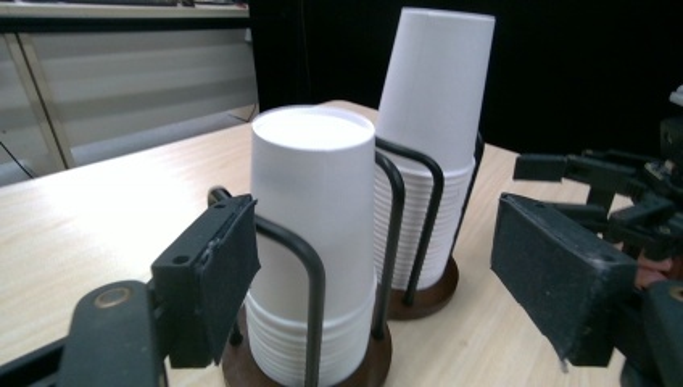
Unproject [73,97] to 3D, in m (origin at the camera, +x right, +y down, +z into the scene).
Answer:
(-1.016, -0.364, 1.315)

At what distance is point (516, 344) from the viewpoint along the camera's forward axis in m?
0.244

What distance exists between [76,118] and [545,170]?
161.9cm

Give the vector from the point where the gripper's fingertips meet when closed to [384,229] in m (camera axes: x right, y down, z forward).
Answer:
(0.020, 0.019, 0.133)

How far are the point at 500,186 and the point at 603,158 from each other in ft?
0.518

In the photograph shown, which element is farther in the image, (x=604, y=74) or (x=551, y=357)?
(x=604, y=74)

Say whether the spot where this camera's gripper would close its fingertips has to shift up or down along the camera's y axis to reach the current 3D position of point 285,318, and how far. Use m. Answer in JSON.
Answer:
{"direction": "down", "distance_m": 0.055}

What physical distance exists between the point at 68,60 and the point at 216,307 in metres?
1.616

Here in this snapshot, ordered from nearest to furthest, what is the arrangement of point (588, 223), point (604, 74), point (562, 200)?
point (588, 223) → point (562, 200) → point (604, 74)

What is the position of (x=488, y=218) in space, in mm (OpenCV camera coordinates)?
(162, 28, 380)

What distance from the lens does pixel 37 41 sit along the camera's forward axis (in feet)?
3.883

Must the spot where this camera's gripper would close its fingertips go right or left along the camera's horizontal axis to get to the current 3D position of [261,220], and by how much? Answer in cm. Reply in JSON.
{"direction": "left", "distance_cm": 4.0}

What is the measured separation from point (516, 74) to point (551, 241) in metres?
0.789

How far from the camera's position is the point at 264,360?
198 mm

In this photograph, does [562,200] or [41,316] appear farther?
[562,200]

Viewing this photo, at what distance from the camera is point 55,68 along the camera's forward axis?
1243mm

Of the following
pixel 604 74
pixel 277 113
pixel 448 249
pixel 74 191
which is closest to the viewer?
pixel 277 113

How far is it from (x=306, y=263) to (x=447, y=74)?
5.26 inches

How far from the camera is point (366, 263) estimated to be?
173 mm

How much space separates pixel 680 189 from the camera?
233 mm

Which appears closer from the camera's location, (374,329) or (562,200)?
(374,329)

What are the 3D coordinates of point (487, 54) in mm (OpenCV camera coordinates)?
(85, -81, 201)

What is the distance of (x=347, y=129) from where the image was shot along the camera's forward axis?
0.154 meters

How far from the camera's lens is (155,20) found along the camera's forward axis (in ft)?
3.660

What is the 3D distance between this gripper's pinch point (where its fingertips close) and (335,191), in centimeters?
3.3

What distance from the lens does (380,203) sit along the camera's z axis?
0.785 ft

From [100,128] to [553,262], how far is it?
1.719 meters
